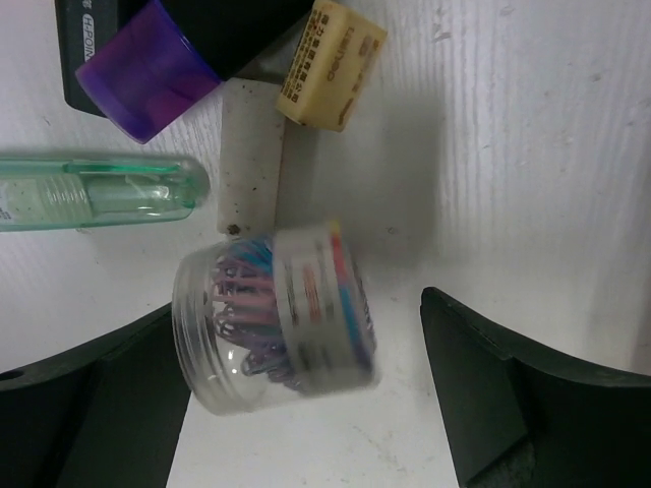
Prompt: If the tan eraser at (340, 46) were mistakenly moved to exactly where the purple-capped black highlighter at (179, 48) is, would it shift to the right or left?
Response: left

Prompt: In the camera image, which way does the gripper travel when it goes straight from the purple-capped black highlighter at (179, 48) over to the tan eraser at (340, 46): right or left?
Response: right

